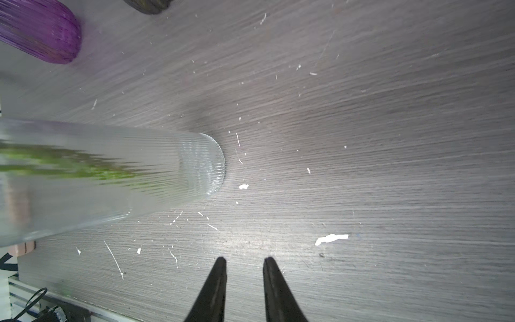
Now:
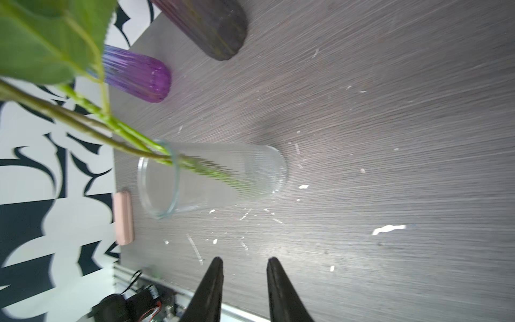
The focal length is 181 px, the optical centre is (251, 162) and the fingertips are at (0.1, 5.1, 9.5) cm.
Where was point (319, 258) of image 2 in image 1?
[258, 271]
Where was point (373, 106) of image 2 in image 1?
[324, 93]
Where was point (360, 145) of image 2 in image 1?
[307, 139]
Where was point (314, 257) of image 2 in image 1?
[251, 270]
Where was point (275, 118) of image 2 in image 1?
[213, 98]
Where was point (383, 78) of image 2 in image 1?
[336, 59]
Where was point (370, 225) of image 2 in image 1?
[313, 234]
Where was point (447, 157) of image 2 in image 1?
[396, 159]
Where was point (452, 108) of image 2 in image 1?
[405, 102]
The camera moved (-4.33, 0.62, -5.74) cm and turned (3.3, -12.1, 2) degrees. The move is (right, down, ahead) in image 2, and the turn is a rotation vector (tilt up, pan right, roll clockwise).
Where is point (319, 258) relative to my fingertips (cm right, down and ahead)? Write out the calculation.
In image 1: (258, 271)
Lens distortion: small
Without the rotation = (258, 271) rotated by (-3.3, 12.1, -2) degrees = (303, 289)
Shift in y = 289 − 258 = 31 px
Pixels from centre = 289 − 162 = 127 px
Depth = (focal length × move down − pixels from centre × move ahead) / shift = (181 × 0.62 − 127 × (-5.74)) / 31 = (112.22 − (-728.98)) / 31 = 841.2 / 31 = 27.1 cm
Right of the camera ≈ 10.3 cm
Down from the camera ≈ 13.5 cm
From the fingertips = (right, down, depth) − fingertips = (10.3, 13.5, 27.1) − (0.1, 5.1, 9.5) = (10.2, 8.4, 17.6) cm
Between the fingers? no
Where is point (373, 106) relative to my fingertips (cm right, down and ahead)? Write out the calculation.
In image 1: (324, 93)
Lens distortion: small
Without the rotation = (324, 93) rotated by (-3.3, 12.1, -2) degrees = (368, 94)
Shift in y = 94 − 106 = -12 px
Pixels from centre = 94 − 162 = -68 px
Depth = (focal length × move down − pixels from centre × move ahead) / shift = (181 × 0.62 − (-68) × (-5.74)) / (-12) = (112.22 − 390.32) / (-12) = -278.1 / (-12) = 23.2 cm
Right of the camera ≈ 15.8 cm
Down from the camera ≈ -6.6 cm
From the fingertips = (right, down, depth) − fingertips = (15.8, -6.6, 23.2) − (0.1, 5.1, 9.5) = (15.7, -11.7, 13.7) cm
Between the fingers? no
